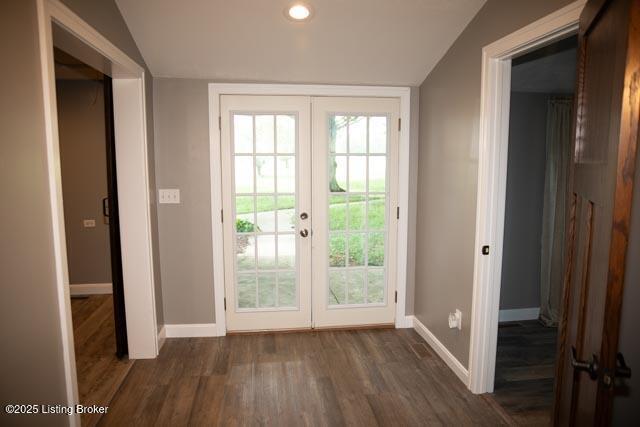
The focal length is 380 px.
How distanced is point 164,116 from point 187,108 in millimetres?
191

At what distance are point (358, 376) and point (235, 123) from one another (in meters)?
2.17

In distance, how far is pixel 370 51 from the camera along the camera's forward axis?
2.76 metres

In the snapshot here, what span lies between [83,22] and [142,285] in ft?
5.78

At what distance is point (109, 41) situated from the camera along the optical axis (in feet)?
7.09

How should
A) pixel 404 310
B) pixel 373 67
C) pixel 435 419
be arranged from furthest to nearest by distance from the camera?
1. pixel 404 310
2. pixel 373 67
3. pixel 435 419

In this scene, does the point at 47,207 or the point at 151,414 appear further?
the point at 151,414

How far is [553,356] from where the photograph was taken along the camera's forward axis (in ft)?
9.84

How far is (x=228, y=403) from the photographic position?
7.72 ft

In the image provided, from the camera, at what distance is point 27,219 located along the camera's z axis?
1496 millimetres

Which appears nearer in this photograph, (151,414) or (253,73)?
(151,414)

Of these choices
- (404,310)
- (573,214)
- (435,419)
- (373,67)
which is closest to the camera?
(573,214)

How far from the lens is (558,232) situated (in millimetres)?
3477

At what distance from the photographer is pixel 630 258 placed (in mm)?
979

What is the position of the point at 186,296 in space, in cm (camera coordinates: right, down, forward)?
(-113, 70, 320)

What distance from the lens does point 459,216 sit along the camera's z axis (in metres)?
2.64

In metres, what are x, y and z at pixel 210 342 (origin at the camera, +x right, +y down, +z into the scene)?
(-0.92, 1.08, 3.17)

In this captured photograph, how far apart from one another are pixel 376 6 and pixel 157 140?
1.92 meters

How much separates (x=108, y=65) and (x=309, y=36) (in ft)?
4.23

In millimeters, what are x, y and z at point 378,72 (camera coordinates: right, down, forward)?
(465, -1120, 3002)

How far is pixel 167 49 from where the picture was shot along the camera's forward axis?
266 centimetres

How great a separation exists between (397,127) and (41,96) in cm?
251

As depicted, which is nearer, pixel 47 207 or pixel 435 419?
pixel 47 207
